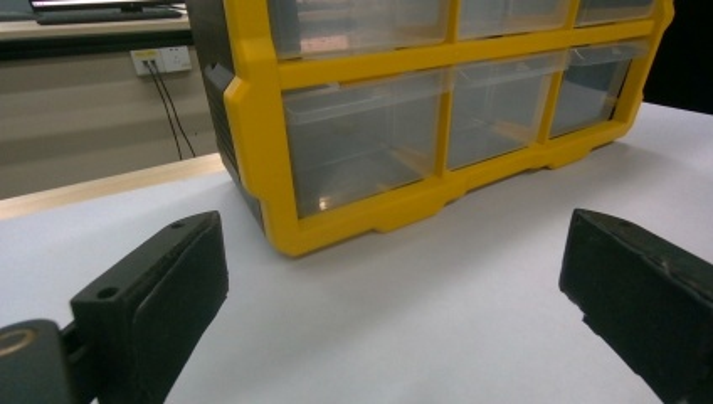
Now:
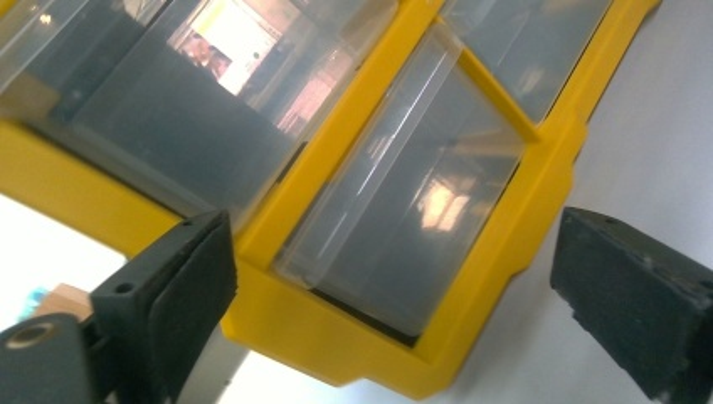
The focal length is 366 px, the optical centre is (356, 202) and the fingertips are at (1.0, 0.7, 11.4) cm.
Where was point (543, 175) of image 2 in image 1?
[429, 193]
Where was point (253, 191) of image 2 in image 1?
[301, 45]
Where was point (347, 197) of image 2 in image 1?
[342, 101]
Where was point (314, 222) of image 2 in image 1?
[314, 96]
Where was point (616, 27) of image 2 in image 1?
[515, 160]
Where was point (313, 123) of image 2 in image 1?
[364, 49]
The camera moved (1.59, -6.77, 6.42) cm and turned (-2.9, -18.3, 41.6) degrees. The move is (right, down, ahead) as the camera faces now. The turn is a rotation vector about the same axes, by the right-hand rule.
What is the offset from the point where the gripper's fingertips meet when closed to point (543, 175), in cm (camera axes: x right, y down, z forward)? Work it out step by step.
Match in image 1: (429, 193)
Lens distortion: small
Without the rotation = (429, 193) rotated by (2.9, 18.3, -41.6) degrees = (517, 78)
Disparity in y = 78 - 175 = -97 px
Pixels from centre = 78 - 202 = -124 px
Depth = (focal length * move down - pixels from centre * move ahead) / disparity = (366 * (-6.77) - (-124) * 6.42) / (-97) = (-2477.82 - (-796.08)) / (-97) = -1681.74 / (-97) = 17.3 cm
Right of the camera = (x - centre x) * depth / focal length = (543 - 356) * 17.3 / 366 = 8.8 cm
Down from the camera = (y - centre y) * depth / focal length = (175 - 202) * 17.3 / 366 = -1.3 cm
From the fingertips = (right, down, depth) - fingertips = (8.8, -1.3, 17.3) - (1.0, 0.7, 11.4) = (7.8, -2.0, 5.9) cm
Is that point where the fingertips would close? no
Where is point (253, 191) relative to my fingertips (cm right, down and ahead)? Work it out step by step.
Match in image 1: (301, 45)
Lens distortion: small
Without the rotation = (301, 45) rotated by (2.9, 18.3, -41.6) degrees = (313, 66)
Disparity in y = 66 - 191 = -125 px
Pixels from centre = 66 - 202 = -136 px
Depth = (focal length * move down - pixels from centre * move ahead) / disparity = (366 * (-6.77) - (-136) * 6.42) / (-125) = (-2477.82 - (-873.12)) / (-125) = -1604.7 / (-125) = 12.8 cm
Right of the camera = (x - centre x) * depth / focal length = (253 - 356) * 12.8 / 366 = -3.6 cm
Down from the camera = (y - centre y) * depth / focal length = (191 - 202) * 12.8 / 366 = -0.4 cm
From the fingertips = (right, down, depth) - fingertips = (-3.6, -0.4, 12.8) - (1.0, 0.7, 11.4) = (-4.6, -1.1, 1.4) cm
Is that point where the fingertips would close? no
